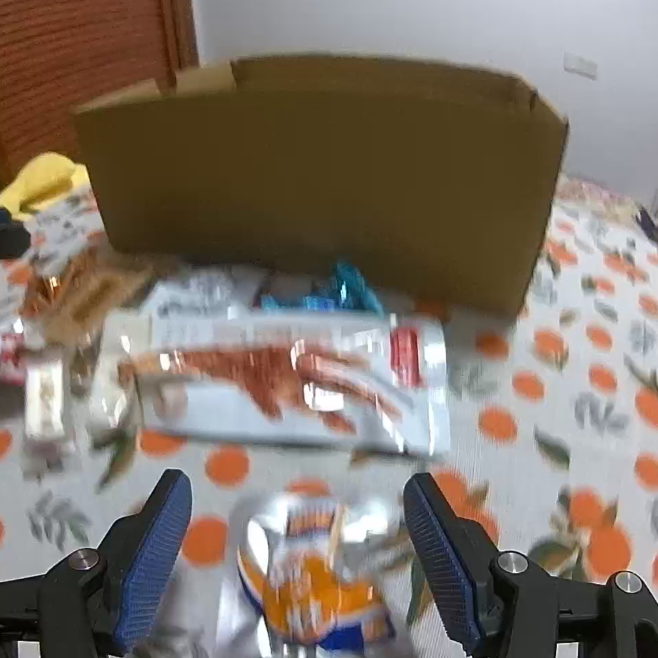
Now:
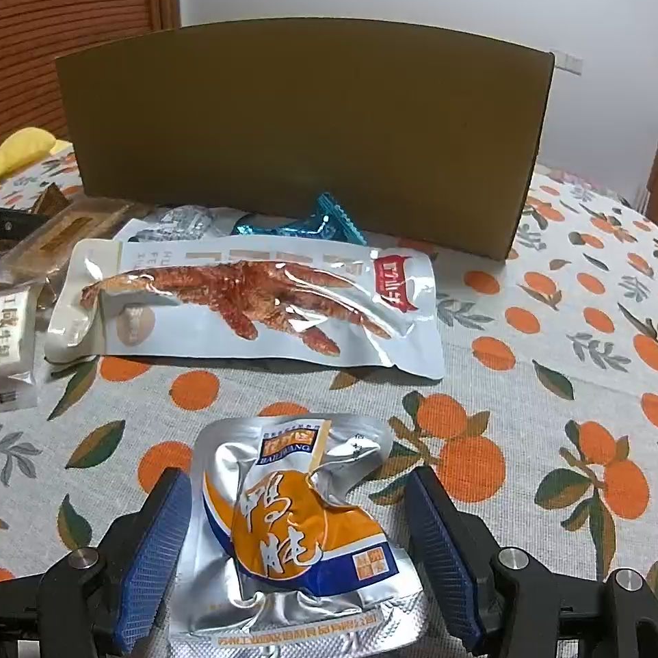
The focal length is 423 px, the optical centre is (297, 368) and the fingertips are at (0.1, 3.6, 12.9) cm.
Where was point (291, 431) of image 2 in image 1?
[312, 513]
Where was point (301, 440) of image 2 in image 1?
[321, 523]
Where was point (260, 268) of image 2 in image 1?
[283, 352]
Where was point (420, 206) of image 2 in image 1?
[435, 270]
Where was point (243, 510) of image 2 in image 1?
[272, 583]
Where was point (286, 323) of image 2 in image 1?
[307, 403]
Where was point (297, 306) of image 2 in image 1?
[318, 387]
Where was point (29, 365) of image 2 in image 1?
[71, 434]
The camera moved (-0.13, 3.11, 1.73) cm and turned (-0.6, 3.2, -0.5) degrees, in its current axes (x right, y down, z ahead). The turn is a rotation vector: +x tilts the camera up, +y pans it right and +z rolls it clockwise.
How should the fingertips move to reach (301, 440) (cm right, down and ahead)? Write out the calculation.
Match in image 1: (321, 523)
Lens distortion: too large to triangulate
Depth ≈ 12.4 cm
Right of the camera = (x - centre x) · depth / focal length = (301 - 297) · 12.4 / 423 = 0.1 cm
Down from the camera = (y - centre y) · depth / focal length = (440 - 368) · 12.4 / 423 = 2.1 cm
From the fingertips = (right, down, depth) - fingertips = (0.1, 2.1, 12.4) - (0.1, 3.6, 12.9) = (0.0, -1.5, -0.5) cm
Between the fingers? maybe
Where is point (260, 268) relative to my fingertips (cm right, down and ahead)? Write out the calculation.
Match in image 1: (283, 352)
Lens distortion: small
With the camera's turn undone = (283, 352) rotated by (0.6, -3.2, 0.5) degrees = (259, 347)
Parallax in y = 347 - 268 = 79 px
Pixels from centre = 347 - 368 = -21 px
Depth = (focal length · move down - pixels from centre · move ahead) / parallax = (423 · 3.11 - (-21) · 1.73) / 79 = (1315.53 - (-36.33)) / 79 = 1351.86 / 79 = 17.1 cm
Right of the camera = (x - centre x) · depth / focal length = (260 - 297) · 17.1 / 423 = -1.5 cm
Down from the camera = (y - centre y) · depth / focal length = (268 - 368) · 17.1 / 423 = -4.0 cm
From the fingertips = (right, down, depth) - fingertips = (-1.5, -4.0, 17.1) - (0.1, 3.6, 12.9) = (-1.6, -7.6, 4.2) cm
Between the fingers? no
